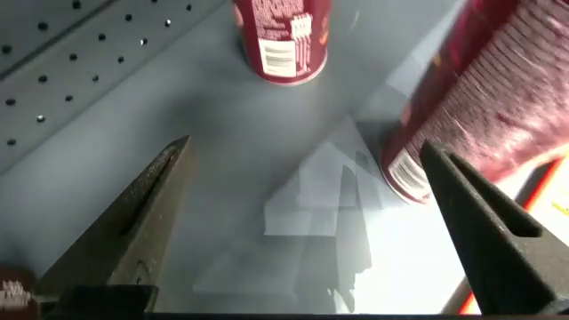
**Question:** In three-dimensional space, how far apart are pixel <280, 109> and pixel <391, 284>?
**Answer:** Measured in 3D, the distance from pixel <280, 109> to pixel <391, 284> is 5.6 inches.

**Question:** Give me the depth of pixel <280, 109>.
**Answer:** Measured from the camera, pixel <280, 109> is 8.8 inches away.

**Question:** Along the camera's depth axis, how much farther is pixel <284, 124> than pixel <391, 284>?
**Answer:** The front-to-back separation from pixel <391, 284> back to pixel <284, 124> is 1.7 inches.

**Question:** Please compute the straight-line distance between pixel <500, 284> and pixel <427, 28>.
**Answer:** Pixel <500, 284> and pixel <427, 28> sit about 9.4 inches from each other.

**Question:** How far does the camera sit from pixel <427, 28>?
**Answer:** The camera is separated from pixel <427, 28> by 10.0 inches.

**Question:** How far does pixel <500, 284> lie from the point of view of this shot?
**Answer:** Along the camera's viewing axis, pixel <500, 284> is 3.2 inches out.

**Question:** depth from camera for pixel <29, 212>
**Answer:** Looking through the camera, pixel <29, 212> is about 8.0 inches away.

**Question:** How far does pixel <278, 275> lie from the point of view of this shot?
**Answer:** Looking through the camera, pixel <278, 275> is about 7.1 inches away.

